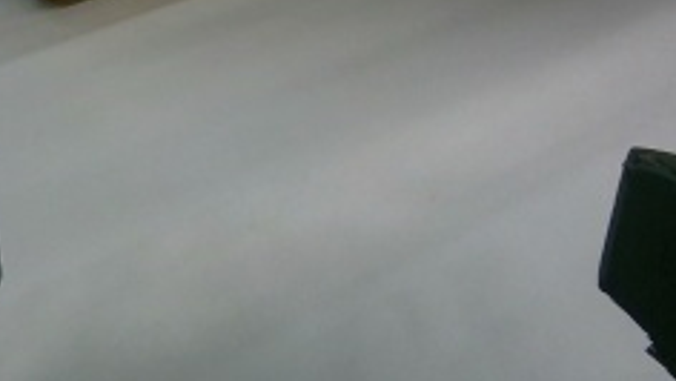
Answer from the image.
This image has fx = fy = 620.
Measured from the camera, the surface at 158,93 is 8.5 inches away.
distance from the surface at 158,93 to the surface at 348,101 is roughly 2.7 inches
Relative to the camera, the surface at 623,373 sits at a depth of 6.8 inches.
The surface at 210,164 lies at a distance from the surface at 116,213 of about 1.3 inches.
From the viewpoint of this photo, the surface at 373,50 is 9.4 inches away.
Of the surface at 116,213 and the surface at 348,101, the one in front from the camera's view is the surface at 116,213.
